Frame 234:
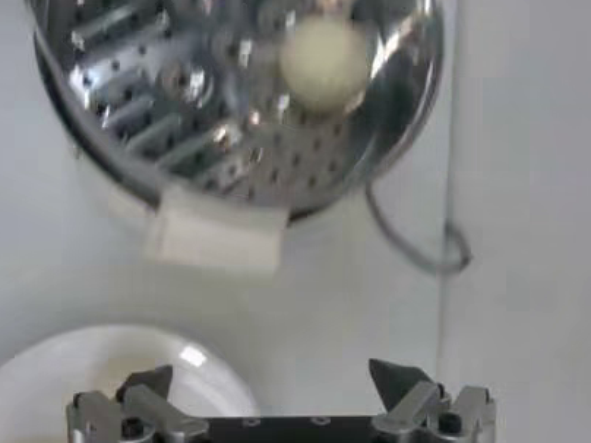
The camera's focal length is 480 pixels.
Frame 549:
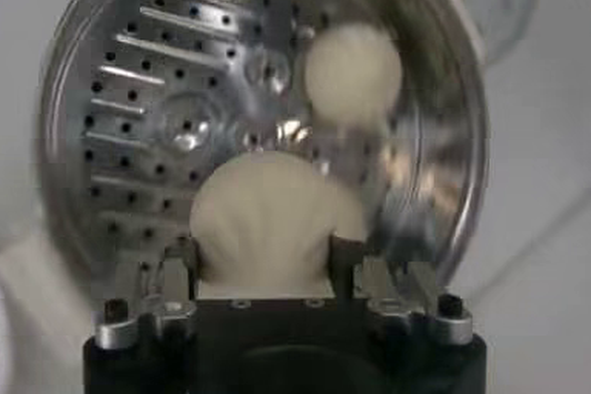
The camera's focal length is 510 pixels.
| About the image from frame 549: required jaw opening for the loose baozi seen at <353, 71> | 7.1 centimeters |
